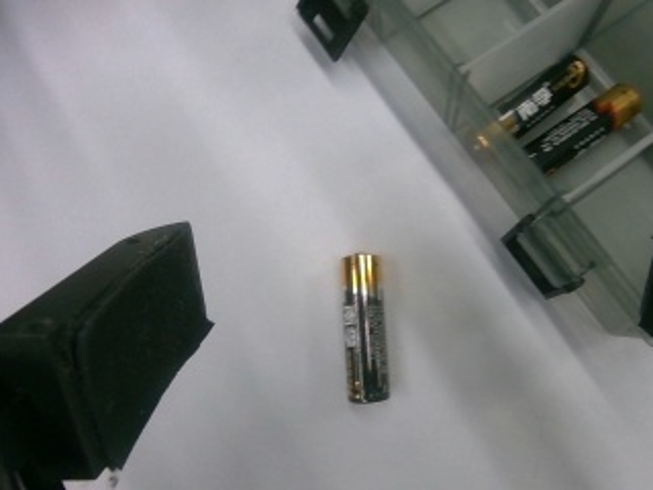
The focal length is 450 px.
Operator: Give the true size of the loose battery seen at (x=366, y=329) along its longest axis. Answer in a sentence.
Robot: Judging from the image, the loose battery seen at (x=366, y=329) is about 4.8 cm long.
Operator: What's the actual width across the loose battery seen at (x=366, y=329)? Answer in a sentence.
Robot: A gripper closing on the loose battery seen at (x=366, y=329) needs an opening of about 1.3 cm.
